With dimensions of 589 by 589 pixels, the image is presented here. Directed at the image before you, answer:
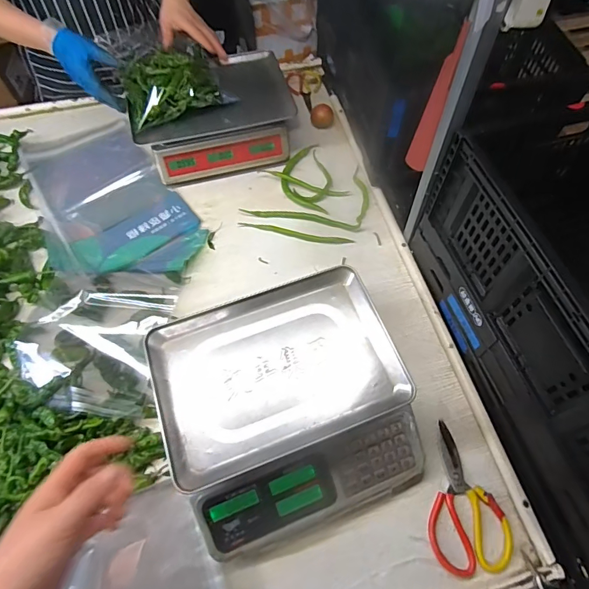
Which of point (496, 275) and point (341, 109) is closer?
point (496, 275)

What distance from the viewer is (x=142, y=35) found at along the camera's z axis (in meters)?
1.019

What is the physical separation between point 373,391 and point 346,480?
13.4 centimetres

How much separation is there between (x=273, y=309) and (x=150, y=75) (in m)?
0.571

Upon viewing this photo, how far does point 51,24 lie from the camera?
0.809m

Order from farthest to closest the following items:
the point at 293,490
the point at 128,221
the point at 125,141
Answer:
the point at 125,141 → the point at 128,221 → the point at 293,490

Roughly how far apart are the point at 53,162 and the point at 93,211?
0.188m

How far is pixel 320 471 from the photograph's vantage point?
59.3 cm

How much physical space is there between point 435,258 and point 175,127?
58.6 cm

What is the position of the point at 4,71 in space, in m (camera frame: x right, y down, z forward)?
(-1.160, -0.896, 1.726)

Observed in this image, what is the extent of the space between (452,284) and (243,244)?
0.422 metres

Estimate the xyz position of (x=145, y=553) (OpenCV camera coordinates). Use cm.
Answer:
(-21.6, 37.6, 63.1)

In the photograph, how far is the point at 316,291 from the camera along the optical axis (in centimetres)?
66.8

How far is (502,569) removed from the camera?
588mm

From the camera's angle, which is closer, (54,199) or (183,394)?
(183,394)

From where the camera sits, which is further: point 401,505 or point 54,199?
point 54,199

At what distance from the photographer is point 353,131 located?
1000 millimetres

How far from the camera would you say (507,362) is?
62.2 cm

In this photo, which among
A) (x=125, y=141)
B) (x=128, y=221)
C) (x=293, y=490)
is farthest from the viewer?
(x=125, y=141)

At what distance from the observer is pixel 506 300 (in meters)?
0.597

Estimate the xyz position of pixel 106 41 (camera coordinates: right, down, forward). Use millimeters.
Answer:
(-425, -576, 963)

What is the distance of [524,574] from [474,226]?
19.55 inches

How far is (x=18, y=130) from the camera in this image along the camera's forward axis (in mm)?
1035
